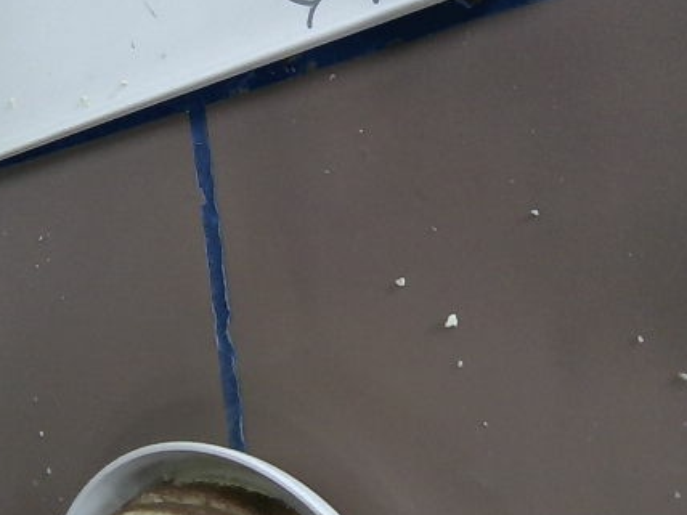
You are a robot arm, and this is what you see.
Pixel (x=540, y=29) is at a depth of 25cm.
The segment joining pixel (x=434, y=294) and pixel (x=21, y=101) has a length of 25cm.
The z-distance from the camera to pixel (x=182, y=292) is 33cm.
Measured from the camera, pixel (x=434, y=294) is 27cm away.
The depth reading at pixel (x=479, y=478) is 27cm.
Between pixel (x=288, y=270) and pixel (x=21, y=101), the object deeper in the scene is pixel (x=21, y=101).
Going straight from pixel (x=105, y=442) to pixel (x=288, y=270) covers 14cm.
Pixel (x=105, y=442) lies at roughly 36cm from the camera.
